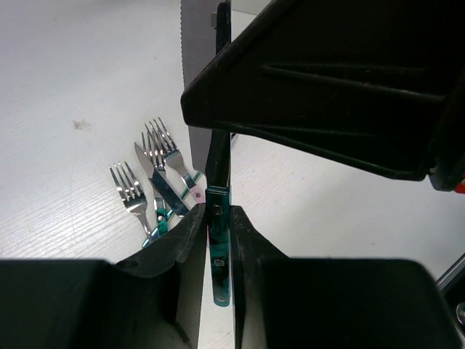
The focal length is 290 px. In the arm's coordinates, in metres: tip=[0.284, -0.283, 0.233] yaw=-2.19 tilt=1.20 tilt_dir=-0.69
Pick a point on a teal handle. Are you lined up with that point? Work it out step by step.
Teal handle: pixel (219, 254)
Where the gripper would land if lowered vertically: (219, 211)
Error right in the picture ≈ 0.000 m
Error up in the picture ≈ -0.023 m
Picture right, in the arm's axes = (cos(yaw), sin(yaw)) = (cos(-2.19), sin(-2.19)) = (-0.580, -0.814)
Picture up, in the arm's axes = (-sin(yaw), cos(yaw)) = (0.814, -0.580)
Move = error right × picture right + error up × picture up = 0.000 × (-0.580, -0.814) + (-0.023) × (0.814, -0.580) = (-0.019, 0.013) m
Target = tip + move = (0.284, -0.283) + (-0.019, 0.013) = (0.265, -0.270) m
Distance to move = √((-0.019)² + 0.013²) = 0.023 m
Lined up (within 0.02 m)? 0.023 ≥ 0.02, so no
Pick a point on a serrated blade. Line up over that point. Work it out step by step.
Serrated blade: pixel (194, 65)
Where the gripper would land if lowered vertically: (219, 211)
Error right in the picture ≈ -0.019 m
Error up in the picture ≈ 0.051 m
Picture right, in the arm's axes = (cos(yaw), sin(yaw)) = (cos(-2.19), sin(-2.19)) = (-0.580, -0.814)
Picture up, in the arm's axes = (-sin(yaw), cos(yaw)) = (0.814, -0.580)
Move = error right × picture right + error up × picture up = -0.019 × (-0.580, -0.814) + 0.051 × (0.814, -0.580) = (0.053, -0.014) m
Target = tip + move = (0.284, -0.283) + (0.053, -0.014) = (0.337, -0.297) m
Distance to move = √(0.053² + (-0.014)²) = 0.055 m
Already lined up (within 0.02 m)? 0.055 ≥ 0.02, so no
